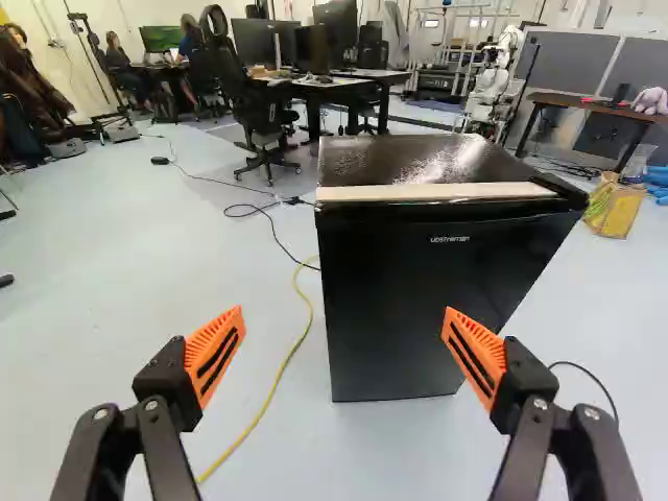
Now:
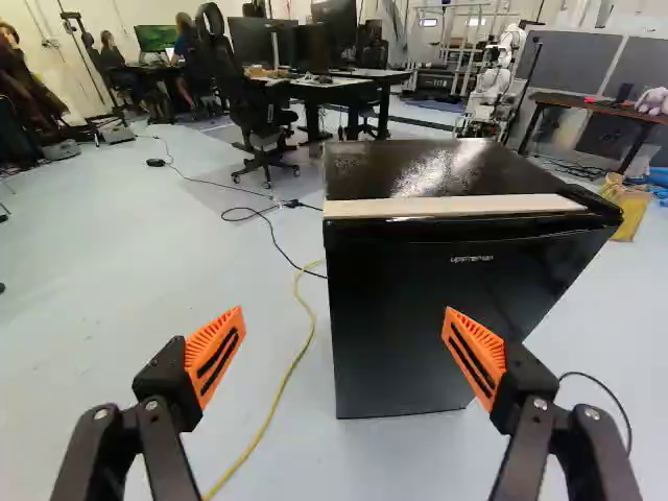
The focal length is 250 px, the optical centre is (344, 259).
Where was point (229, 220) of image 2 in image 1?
[231, 216]
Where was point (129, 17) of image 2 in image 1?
[135, 18]
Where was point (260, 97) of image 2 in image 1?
[262, 97]
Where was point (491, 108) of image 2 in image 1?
[489, 107]
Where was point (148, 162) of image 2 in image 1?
[153, 160]
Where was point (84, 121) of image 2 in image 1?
[89, 120]
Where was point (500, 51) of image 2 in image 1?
[498, 52]
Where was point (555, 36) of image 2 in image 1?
[553, 36]
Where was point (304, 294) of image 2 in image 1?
[303, 287]
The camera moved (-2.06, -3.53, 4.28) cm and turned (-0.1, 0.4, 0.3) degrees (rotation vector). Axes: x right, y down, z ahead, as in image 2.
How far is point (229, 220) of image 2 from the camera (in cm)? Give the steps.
In image 1: (231, 216)
Lens distortion: small
With the camera's turn undone = (231, 216) rotated by (0.1, -0.4, -0.3) degrees = (229, 216)
Disparity in y = 216 − 220 = -4 px, too small to triangulate
Depth by eye ≈ 181.2 cm
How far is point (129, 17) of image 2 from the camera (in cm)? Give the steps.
In image 1: (135, 18)
Lens distortion: too large to triangulate
Depth by eye ≈ 380.1 cm
